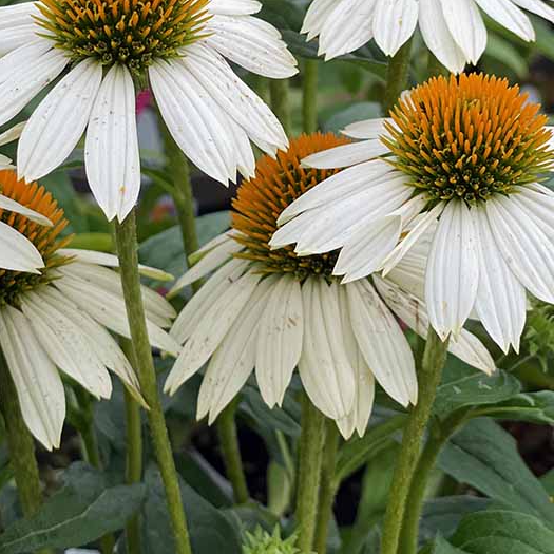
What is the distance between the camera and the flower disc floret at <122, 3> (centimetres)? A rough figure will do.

42 centimetres

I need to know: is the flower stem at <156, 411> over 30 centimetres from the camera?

Yes

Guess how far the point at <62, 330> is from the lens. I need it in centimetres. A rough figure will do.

46 centimetres

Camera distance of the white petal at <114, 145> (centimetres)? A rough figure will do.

41 centimetres

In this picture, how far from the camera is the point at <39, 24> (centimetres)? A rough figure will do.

43 centimetres

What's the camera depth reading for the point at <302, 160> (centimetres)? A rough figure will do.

45 centimetres

